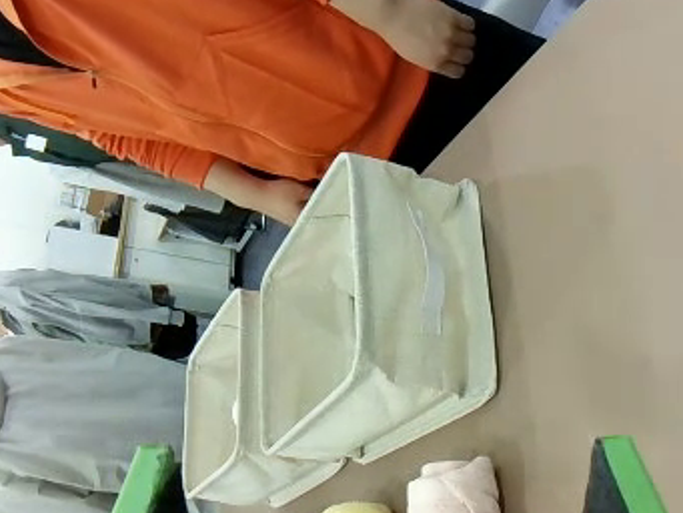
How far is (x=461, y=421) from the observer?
2.066 ft

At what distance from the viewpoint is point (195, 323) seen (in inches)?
118.23

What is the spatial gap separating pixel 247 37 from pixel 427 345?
47.7 centimetres

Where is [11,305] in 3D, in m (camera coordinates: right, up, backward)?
(-1.293, -0.184, -2.637)

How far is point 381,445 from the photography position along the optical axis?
0.725m

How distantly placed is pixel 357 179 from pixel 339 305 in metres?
0.269

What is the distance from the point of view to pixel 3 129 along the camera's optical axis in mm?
2472

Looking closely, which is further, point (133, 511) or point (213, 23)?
point (213, 23)

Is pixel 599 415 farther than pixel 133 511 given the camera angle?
Yes

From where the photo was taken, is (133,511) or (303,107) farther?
(303,107)

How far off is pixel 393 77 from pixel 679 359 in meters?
0.638

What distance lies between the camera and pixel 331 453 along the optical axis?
2.379 feet

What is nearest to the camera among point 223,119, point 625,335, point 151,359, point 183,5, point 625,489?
point 625,489

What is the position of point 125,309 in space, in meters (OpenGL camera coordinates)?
(-0.853, -0.205, -2.774)

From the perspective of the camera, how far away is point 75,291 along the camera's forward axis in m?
2.717

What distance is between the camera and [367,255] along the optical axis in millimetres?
578

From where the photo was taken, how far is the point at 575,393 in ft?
1.640

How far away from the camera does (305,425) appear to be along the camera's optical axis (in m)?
0.643

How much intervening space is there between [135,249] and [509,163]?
3.808 meters

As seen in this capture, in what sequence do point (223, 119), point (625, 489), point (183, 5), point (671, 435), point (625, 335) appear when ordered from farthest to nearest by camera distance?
point (223, 119) > point (183, 5) > point (625, 335) > point (671, 435) > point (625, 489)

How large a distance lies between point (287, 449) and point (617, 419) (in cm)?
36.0

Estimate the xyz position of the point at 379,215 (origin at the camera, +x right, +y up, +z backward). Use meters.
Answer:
(0.031, 0.034, -0.605)

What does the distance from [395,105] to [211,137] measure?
25.5cm
